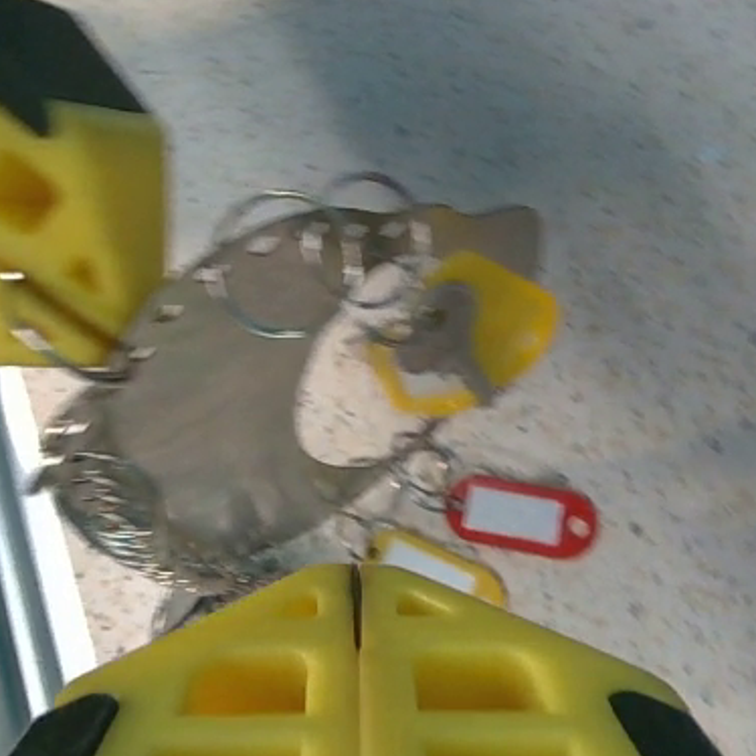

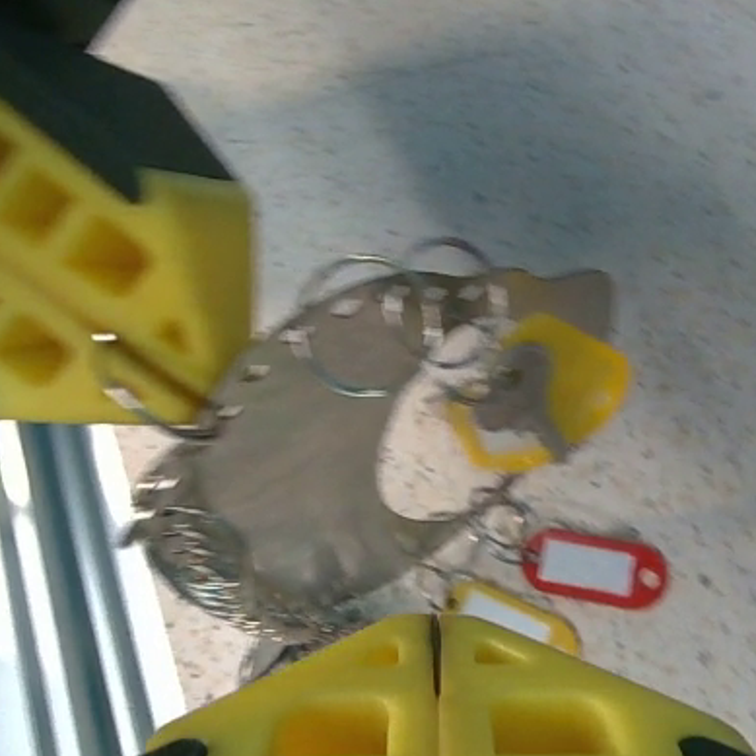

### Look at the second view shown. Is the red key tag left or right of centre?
Right.

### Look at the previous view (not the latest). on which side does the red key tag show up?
Right.

